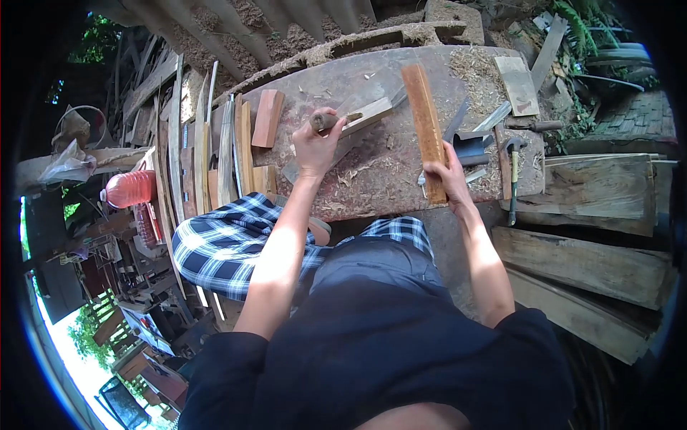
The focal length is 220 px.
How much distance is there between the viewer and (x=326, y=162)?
1.196ft

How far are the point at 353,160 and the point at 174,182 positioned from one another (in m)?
0.780

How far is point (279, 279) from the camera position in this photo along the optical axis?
30.5 cm

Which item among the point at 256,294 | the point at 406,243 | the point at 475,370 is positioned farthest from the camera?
the point at 406,243

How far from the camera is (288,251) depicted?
0.323m

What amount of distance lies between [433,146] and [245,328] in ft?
1.393

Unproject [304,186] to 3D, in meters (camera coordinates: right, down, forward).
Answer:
(-0.075, -0.050, 0.357)

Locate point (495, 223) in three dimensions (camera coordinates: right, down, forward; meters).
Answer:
(0.878, 0.040, 1.126)

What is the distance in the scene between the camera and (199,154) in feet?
2.133

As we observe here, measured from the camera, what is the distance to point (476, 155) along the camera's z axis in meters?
0.512

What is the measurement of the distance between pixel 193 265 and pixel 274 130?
1.548ft

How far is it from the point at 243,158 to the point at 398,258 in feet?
1.826

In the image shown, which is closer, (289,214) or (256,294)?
(256,294)

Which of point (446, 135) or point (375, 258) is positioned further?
point (446, 135)

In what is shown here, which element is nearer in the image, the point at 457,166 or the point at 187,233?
the point at 187,233

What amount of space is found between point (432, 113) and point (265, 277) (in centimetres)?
40.6

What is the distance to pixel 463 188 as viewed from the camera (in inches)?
14.39

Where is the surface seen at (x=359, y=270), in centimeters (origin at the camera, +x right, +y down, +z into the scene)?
(1.5, 8.3, 33.8)

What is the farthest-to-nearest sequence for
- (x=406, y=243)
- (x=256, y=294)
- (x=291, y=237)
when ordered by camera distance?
(x=406, y=243), (x=291, y=237), (x=256, y=294)

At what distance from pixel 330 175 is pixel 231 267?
393 millimetres

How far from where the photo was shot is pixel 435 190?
16.11 inches

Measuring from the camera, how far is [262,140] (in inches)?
23.11

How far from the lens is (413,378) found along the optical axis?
0.131 m
